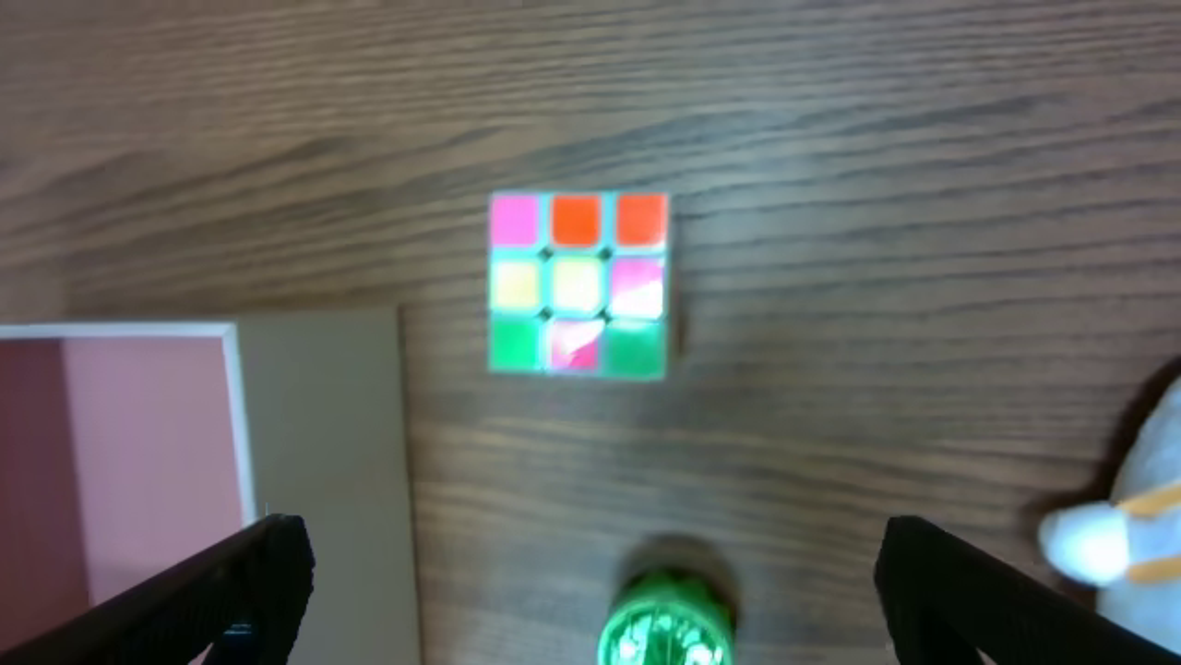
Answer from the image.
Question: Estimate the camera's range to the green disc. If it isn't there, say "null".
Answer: 217 millimeters

